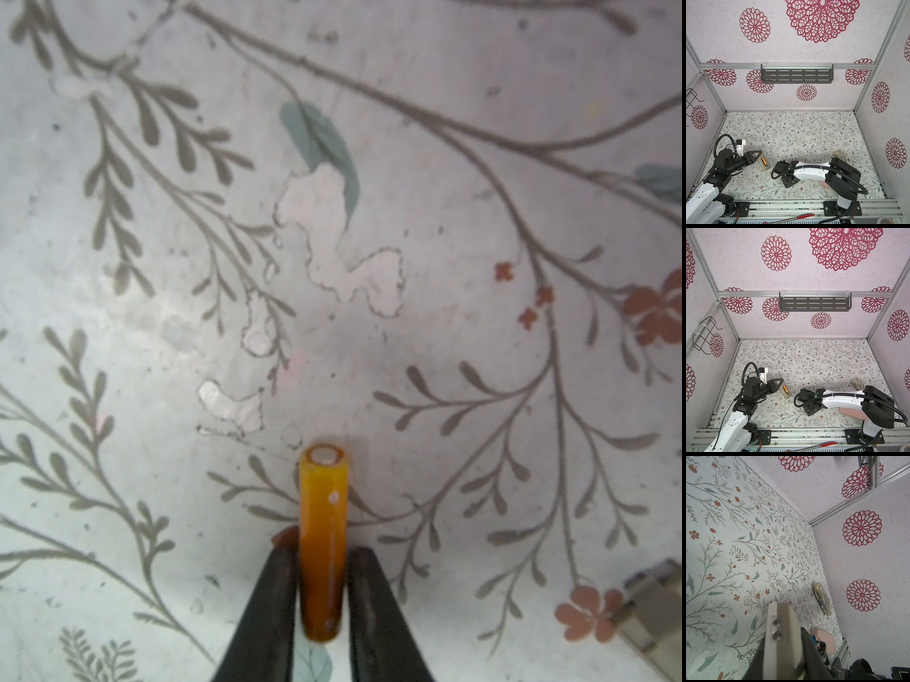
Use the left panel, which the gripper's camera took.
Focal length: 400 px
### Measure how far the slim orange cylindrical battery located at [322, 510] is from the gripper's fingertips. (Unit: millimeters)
About 22mm.

